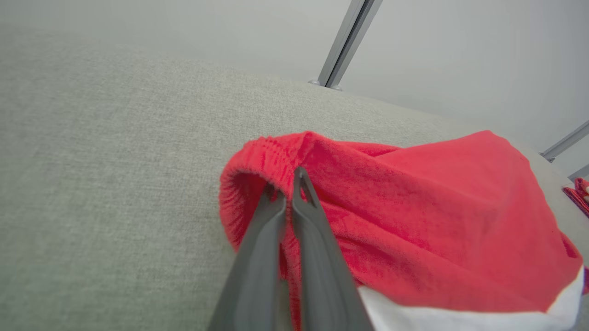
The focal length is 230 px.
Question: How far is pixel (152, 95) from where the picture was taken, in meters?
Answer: It's about 0.192 m away.

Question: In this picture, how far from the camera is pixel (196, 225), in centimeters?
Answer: The depth is 12.5 cm.

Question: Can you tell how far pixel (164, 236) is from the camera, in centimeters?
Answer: 11.7 cm from the camera.

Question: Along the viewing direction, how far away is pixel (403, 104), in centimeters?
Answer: Approximately 70.3 cm.

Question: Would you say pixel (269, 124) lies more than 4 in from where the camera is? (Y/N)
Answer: Y

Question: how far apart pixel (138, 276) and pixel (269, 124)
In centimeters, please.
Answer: I get 14.5 cm.

